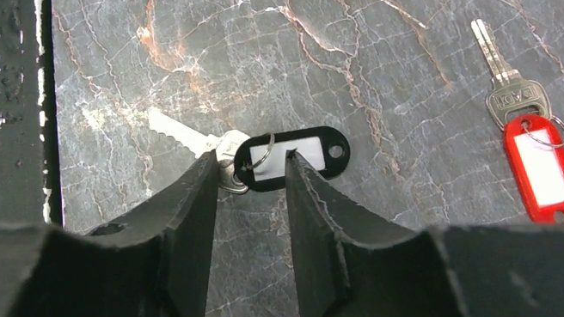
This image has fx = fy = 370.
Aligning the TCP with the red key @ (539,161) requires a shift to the right.
